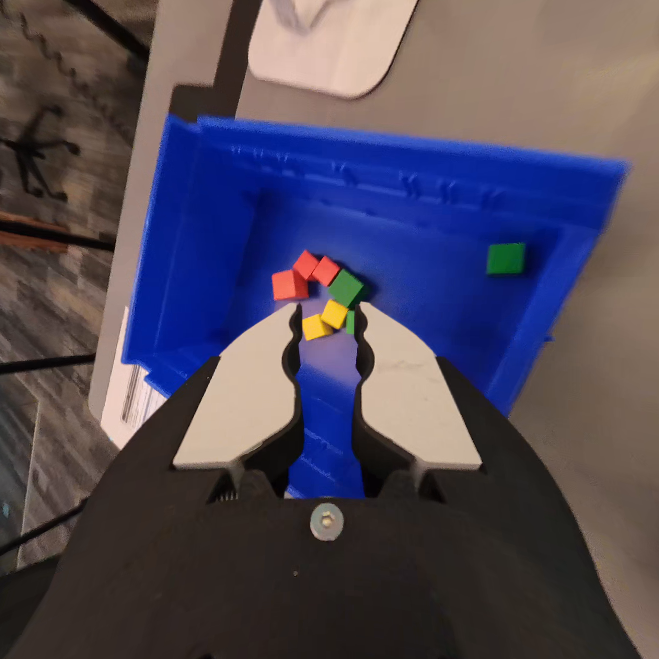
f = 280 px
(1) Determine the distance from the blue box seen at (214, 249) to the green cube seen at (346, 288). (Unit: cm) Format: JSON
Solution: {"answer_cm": 14.7}
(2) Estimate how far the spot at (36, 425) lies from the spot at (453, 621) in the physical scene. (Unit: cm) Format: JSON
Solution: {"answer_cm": 362.3}
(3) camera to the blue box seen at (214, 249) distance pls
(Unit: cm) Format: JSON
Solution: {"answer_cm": 28.1}
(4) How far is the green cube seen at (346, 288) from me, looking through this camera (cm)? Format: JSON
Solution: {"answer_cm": 23.4}
